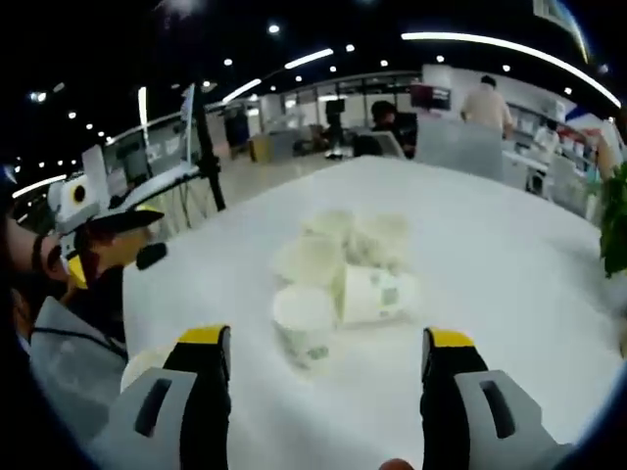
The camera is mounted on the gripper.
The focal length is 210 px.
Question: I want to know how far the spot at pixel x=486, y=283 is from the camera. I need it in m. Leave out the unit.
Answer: 0.243

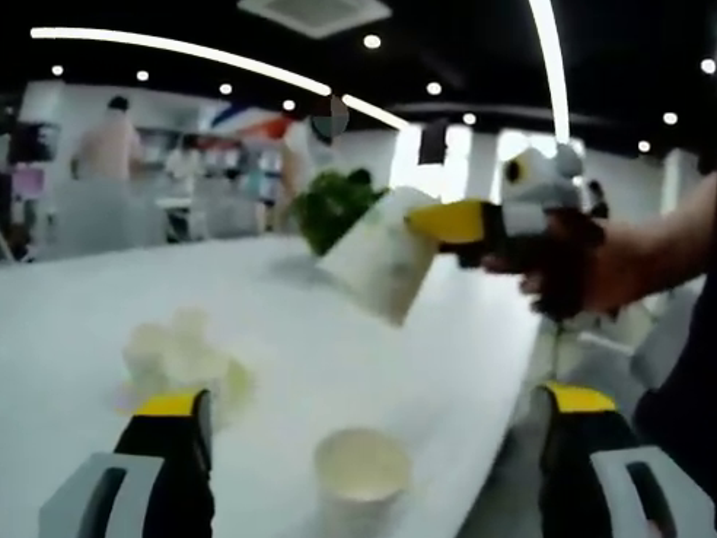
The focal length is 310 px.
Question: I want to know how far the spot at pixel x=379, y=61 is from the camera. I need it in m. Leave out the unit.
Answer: 3.569

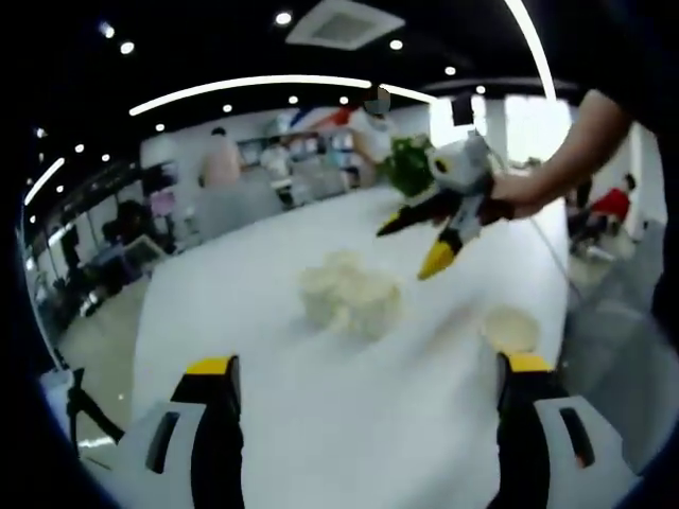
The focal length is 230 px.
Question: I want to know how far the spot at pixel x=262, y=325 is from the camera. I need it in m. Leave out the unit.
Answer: 0.378

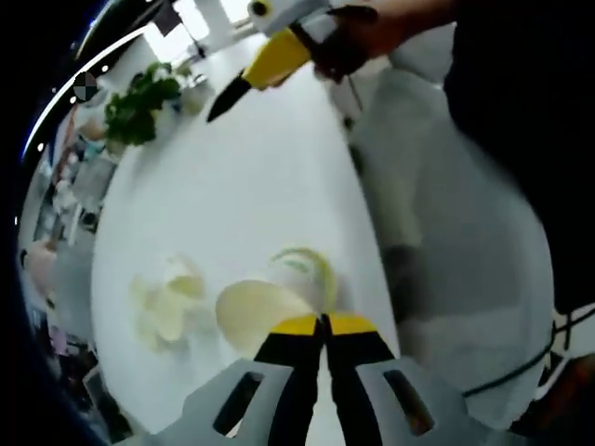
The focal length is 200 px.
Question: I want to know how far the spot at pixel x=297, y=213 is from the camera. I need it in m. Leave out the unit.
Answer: 0.291

